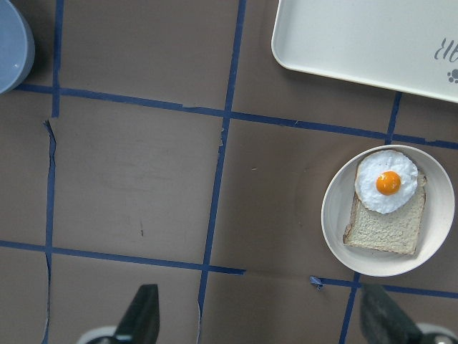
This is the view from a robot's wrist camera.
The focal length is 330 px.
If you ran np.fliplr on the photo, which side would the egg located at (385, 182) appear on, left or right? left
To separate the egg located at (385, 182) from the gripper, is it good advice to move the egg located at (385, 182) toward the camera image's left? no
